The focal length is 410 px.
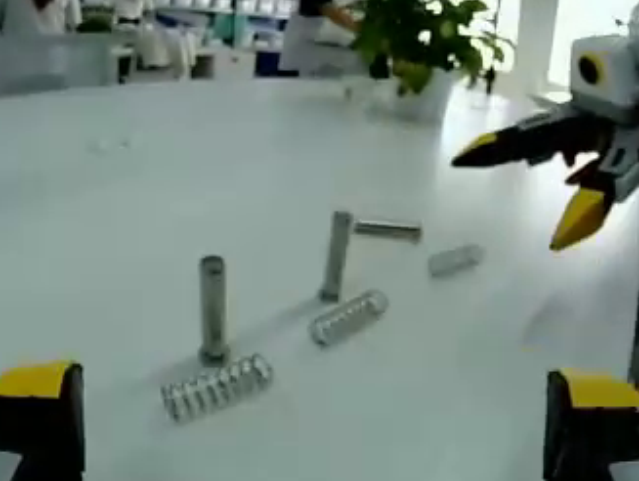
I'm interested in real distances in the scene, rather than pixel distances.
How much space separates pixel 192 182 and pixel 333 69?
4.403 ft

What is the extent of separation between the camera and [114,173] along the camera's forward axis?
418mm

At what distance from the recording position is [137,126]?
61.7 cm

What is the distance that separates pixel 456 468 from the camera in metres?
0.15

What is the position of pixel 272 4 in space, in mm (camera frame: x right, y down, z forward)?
(-569, -2747, 4277)

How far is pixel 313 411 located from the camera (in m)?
0.18

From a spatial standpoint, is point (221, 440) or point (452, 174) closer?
point (221, 440)

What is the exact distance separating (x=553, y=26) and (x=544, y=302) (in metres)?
4.61

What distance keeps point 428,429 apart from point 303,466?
61 mm

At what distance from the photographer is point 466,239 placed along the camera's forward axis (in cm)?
36.2

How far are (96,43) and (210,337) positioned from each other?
1.16m

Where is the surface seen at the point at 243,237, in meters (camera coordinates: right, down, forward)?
(-0.060, -0.002, 0.325)

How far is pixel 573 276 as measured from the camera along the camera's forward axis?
0.31 m

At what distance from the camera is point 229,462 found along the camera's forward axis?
15.1cm

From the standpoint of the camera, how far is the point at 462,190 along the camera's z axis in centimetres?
48.8

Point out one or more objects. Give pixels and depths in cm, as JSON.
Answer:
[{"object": "upright pin", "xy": [215, 307], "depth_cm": 18.4}]

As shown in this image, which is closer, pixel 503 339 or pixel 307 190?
pixel 503 339

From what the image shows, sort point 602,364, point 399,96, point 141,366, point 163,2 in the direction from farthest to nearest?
point 163,2
point 399,96
point 602,364
point 141,366
